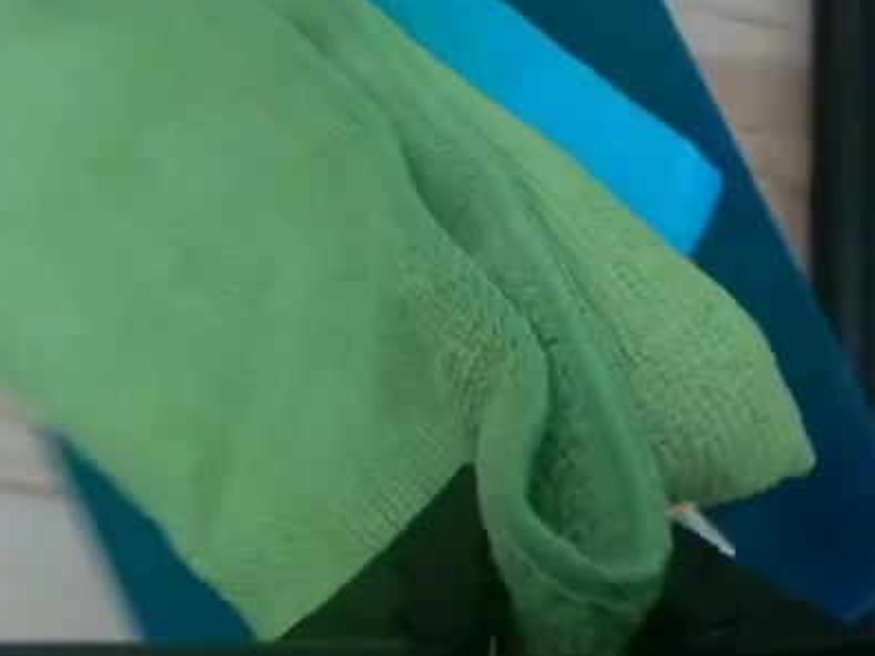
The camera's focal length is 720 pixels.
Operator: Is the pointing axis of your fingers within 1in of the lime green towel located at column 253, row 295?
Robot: No.
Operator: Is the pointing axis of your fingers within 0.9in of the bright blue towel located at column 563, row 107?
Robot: No.
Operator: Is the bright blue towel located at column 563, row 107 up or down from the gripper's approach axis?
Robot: The gripper should go up.
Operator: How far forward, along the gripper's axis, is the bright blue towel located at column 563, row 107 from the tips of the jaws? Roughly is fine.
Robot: Close to 11cm.
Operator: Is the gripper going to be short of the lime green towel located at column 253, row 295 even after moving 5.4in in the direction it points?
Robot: No.
